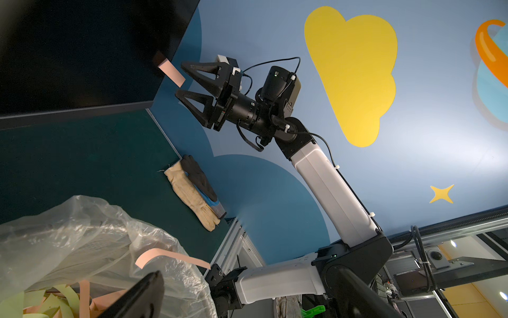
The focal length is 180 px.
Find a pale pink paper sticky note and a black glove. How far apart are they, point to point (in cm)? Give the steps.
Pale pink paper sticky note: pixel (171, 72), depth ~ 30.4 cm
Black glove: pixel (199, 176), depth ~ 62.1 cm
Difference in the image plane ~ 17.9 cm
Depth difference = 62.1 - 30.4 = 31.7 cm
Distance = sqrt(difference in the image plane**2 + depth difference**2) = sqrt(17.9**2 + 31.7**2) = 36.4 cm
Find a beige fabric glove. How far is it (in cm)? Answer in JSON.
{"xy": [189, 193], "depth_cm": 58.5}
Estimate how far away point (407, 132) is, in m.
0.481
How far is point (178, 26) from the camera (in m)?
0.247
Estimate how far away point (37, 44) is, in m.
0.147
